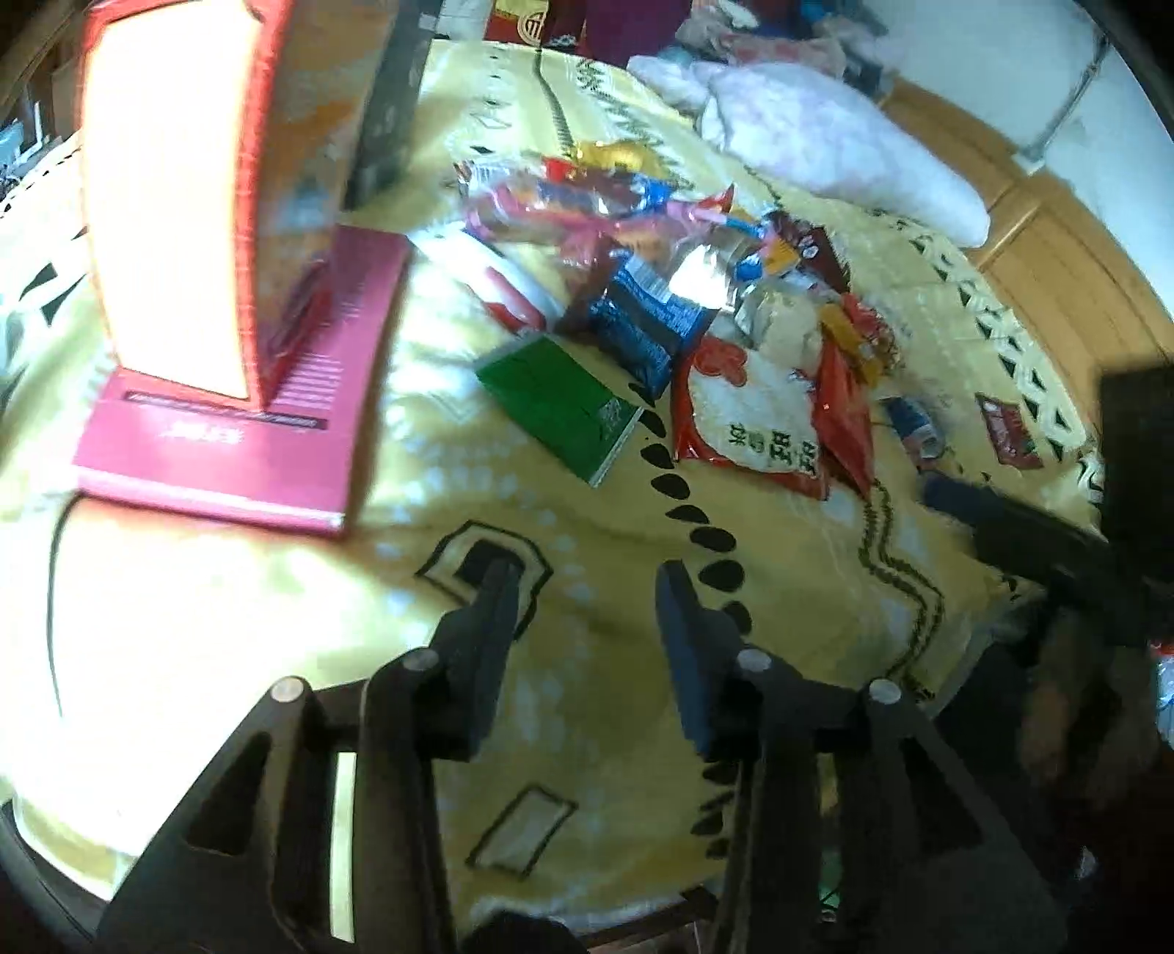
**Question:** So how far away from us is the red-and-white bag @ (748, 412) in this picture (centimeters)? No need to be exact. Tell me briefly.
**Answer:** I'd say 21cm.

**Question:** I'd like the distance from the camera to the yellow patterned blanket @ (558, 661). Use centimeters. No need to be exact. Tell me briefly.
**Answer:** The camera is 13cm from the yellow patterned blanket @ (558, 661).

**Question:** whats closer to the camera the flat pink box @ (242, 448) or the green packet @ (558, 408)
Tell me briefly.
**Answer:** It's the flat pink box.

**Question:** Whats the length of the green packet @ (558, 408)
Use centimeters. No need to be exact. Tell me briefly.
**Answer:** Best guess, 7cm.

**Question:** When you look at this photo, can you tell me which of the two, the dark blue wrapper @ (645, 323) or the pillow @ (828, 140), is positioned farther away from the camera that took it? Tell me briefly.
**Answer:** The more distant is the pillow.

